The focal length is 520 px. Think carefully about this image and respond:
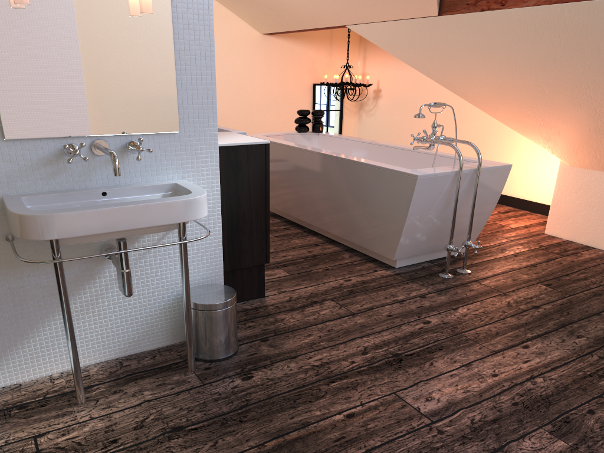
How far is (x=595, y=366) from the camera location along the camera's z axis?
2.25 m

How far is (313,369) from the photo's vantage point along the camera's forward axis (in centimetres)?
219

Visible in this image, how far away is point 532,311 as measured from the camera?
2.75 m

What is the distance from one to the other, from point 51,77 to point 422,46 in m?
3.05

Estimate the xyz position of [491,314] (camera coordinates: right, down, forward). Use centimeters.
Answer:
(98, 35, 271)

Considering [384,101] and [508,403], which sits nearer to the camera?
[508,403]

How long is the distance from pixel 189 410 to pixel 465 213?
2121mm

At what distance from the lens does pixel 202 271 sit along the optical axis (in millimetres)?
2313

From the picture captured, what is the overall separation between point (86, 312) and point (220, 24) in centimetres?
428

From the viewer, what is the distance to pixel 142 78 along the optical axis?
1909mm

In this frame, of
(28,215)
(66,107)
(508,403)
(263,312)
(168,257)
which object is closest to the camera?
(28,215)

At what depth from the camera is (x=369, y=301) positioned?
284 centimetres

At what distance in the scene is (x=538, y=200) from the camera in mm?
4729

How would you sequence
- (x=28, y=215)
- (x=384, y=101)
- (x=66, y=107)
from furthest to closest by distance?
(x=384, y=101) → (x=66, y=107) → (x=28, y=215)

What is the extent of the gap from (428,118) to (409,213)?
307 centimetres

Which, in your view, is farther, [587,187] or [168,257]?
[587,187]

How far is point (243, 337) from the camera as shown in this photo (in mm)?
2439

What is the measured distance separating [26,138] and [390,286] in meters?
2.02

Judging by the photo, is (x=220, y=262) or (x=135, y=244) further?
(x=220, y=262)

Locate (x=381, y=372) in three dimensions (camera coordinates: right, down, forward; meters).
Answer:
(0.33, 0.52, 2.18)

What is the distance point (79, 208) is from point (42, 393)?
818 millimetres

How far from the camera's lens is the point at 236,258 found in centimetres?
267

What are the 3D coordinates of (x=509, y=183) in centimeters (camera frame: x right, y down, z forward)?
(197, -60, 496)
